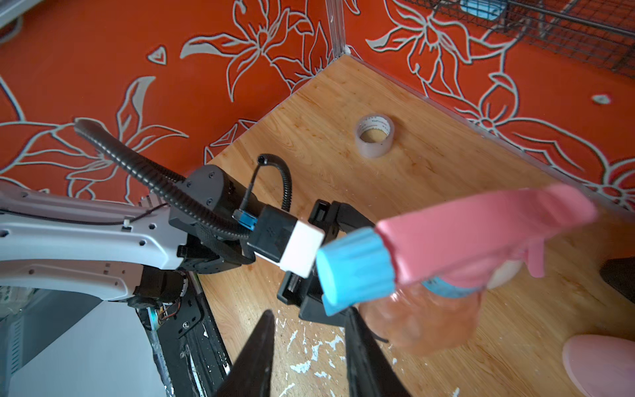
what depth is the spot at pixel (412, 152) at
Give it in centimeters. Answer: about 53.4 cm
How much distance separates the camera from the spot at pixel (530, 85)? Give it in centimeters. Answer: about 41.0 cm
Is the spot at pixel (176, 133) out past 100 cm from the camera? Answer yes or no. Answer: no
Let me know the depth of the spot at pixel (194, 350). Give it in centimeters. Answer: about 46.7 cm
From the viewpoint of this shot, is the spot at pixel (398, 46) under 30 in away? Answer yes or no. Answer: yes
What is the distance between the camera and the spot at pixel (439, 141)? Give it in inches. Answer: about 20.8 in
